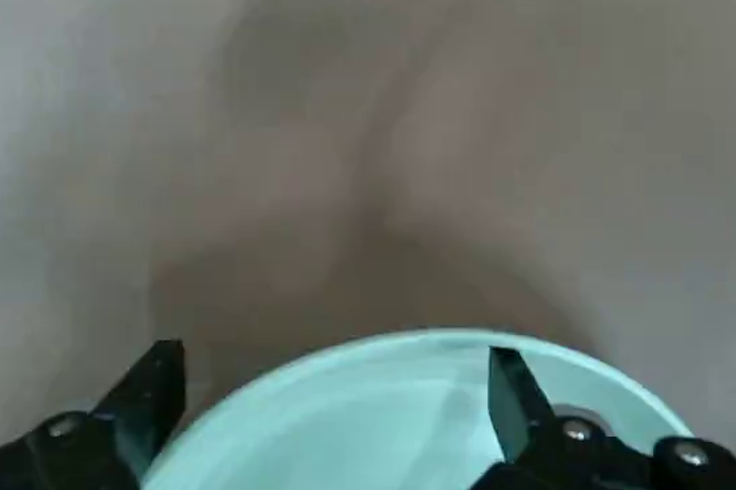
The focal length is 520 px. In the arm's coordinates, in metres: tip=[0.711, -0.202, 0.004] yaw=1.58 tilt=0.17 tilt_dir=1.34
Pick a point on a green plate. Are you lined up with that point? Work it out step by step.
Green plate: pixel (378, 414)
Spot straight below the gripper: (339, 350)
Gap right in the image ≈ 0.011 m
Gap up in the image ≈ -0.018 m
Image right, in the arm's axes = (cos(yaw), sin(yaw)) = (cos(1.58), sin(1.58)) = (-0.009, 1.000)
Image up, in the arm's axes = (-sin(yaw), cos(yaw)) = (-1.000, -0.009)
Move = gap right × image right + gap up × image up = 0.011 × (-0.009, 1.000) + (-0.018) × (-1.000, -0.009) = (0.018, 0.011) m
Goal = tip + move = (0.711, -0.202) + (0.018, 0.011) = (0.729, -0.191) m
Distance to move = √(0.018² + 0.011²) = 0.021 m
Lined up (within 0.02 m)? 0.021 ≥ 0.02, so no
